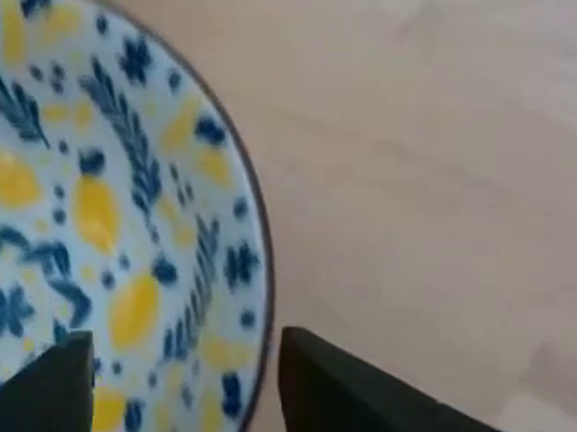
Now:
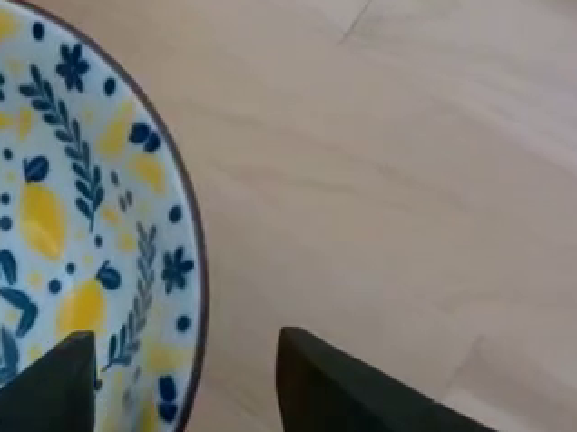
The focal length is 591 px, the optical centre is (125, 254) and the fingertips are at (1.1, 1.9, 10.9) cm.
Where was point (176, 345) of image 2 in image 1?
[240, 341]
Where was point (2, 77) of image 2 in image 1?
[63, 71]
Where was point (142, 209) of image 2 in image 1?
[203, 204]
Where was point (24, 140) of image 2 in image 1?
[81, 134]
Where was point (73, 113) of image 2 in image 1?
[133, 107]
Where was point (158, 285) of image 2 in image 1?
[220, 281]
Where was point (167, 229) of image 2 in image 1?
[231, 224]
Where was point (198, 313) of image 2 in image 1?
[264, 309]
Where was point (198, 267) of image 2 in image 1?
[264, 263]
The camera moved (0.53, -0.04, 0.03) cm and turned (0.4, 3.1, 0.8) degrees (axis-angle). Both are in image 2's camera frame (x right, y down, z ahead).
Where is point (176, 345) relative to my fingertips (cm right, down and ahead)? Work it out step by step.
In image 1: (240, 341)
Lens distortion: small
Corrected for the turn = (240, 341) rotated by (-0.4, -3.1, -0.8) degrees = (208, 343)
Shift in x = 208 - 176 = 32 px
Pixels from centre = 208 - 125 = 83 px
Depth = (focal length * move right - pixels from centre * move ahead) / shift = (591 * 0.53 - 83 * 0.03) / 32 = (313.23 - 2.49) / 32 = 310.74 / 32 = 9.7 cm
Right of the camera = (x - centre x) * depth / focal length = (176 - 125) * 9.7 / 591 = 0.8 cm
Down from the camera = (y - centre y) * depth / focal length = (345 - 254) * 9.7 / 591 = 1.5 cm
Offset = (right, down, depth) - fingertips = (0.8, 1.5, 9.7) - (1.1, 1.9, 10.9) = (-0.3, -0.4, -1.2) cm
Between the fingers? yes
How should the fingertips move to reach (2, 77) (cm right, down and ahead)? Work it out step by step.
In image 1: (63, 71)
Lens distortion: small
Corrected for the turn = (63, 71) rotated by (-0.4, -3.1, -0.8) degrees = (28, 75)
Shift in x = 28 - 2 = 26 px
Pixels from centre = 28 - 125 = -97 px
Depth = (focal length * move right - pixels from centre * move ahead) / shift = (591 * 0.53 - (-97) * 0.03) / 26 = (313.23 - (-2.91)) / 26 = 316.14 / 26 = 12.2 cm
Right of the camera = (x - centre x) * depth / focal length = (2 - 125) * 12.2 / 591 = -2.5 cm
Down from the camera = (y - centre y) * depth / focal length = (77 - 254) * 12.2 / 591 = -3.7 cm
Offset = (right, down, depth) - fingertips = (-2.5, -3.7, 12.2) - (1.1, 1.9, 10.9) = (-3.6, -5.6, 1.3) cm
Between the fingers? no
